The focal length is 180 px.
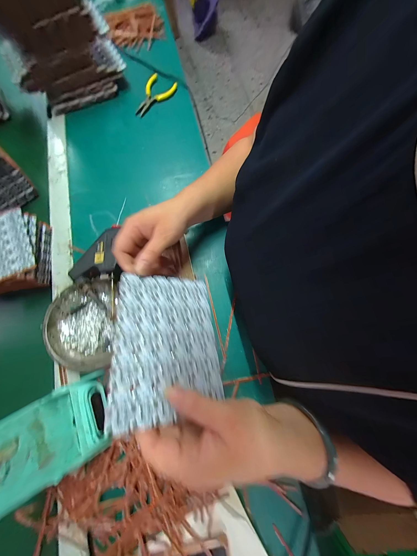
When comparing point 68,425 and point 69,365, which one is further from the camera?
point 69,365

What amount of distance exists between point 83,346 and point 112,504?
0.713 ft

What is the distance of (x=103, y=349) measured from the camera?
296mm

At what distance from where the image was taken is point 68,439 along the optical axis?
23.5 cm

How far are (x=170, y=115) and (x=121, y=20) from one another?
0.32 metres

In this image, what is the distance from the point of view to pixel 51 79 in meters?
0.38

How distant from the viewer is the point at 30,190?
36.4 centimetres

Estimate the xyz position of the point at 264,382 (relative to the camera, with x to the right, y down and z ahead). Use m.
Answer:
(0.091, 0.168, 0.293)

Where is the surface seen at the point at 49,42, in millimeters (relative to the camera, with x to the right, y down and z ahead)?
(-296, -438, 339)

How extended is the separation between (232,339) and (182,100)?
602 millimetres

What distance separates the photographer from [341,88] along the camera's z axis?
0.14m

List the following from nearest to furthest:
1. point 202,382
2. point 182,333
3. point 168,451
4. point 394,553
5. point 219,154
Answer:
point 168,451, point 202,382, point 182,333, point 394,553, point 219,154

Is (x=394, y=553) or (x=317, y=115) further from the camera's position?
(x=394, y=553)

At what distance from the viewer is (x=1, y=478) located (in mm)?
179

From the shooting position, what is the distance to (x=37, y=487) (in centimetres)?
19.7

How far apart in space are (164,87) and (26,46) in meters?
0.26

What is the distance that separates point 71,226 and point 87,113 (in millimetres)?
286

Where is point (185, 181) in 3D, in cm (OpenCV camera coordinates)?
(-5.0, -20.9, 39.3)

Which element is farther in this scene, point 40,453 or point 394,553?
point 394,553

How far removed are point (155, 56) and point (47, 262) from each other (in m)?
0.65

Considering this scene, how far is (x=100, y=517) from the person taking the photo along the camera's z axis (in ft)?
0.80

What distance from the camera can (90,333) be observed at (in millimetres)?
299

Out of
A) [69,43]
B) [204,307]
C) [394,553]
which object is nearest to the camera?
[204,307]
